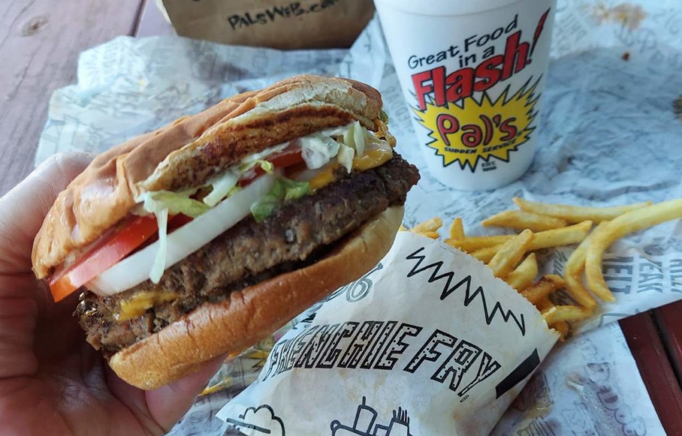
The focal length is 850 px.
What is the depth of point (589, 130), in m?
0.414
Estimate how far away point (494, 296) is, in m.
0.311
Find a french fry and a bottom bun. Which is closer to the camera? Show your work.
French fry: pixel (537, 241), depth ≈ 33.7 cm
Bottom bun: pixel (252, 311), depth ≈ 25.3 cm
Comparison: 25.3 < 33.7
Answer: bottom bun
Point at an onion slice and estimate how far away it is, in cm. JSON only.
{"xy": [182, 239], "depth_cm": 25.1}
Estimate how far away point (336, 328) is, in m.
0.315
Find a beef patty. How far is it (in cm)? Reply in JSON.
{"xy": [253, 254], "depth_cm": 25.4}
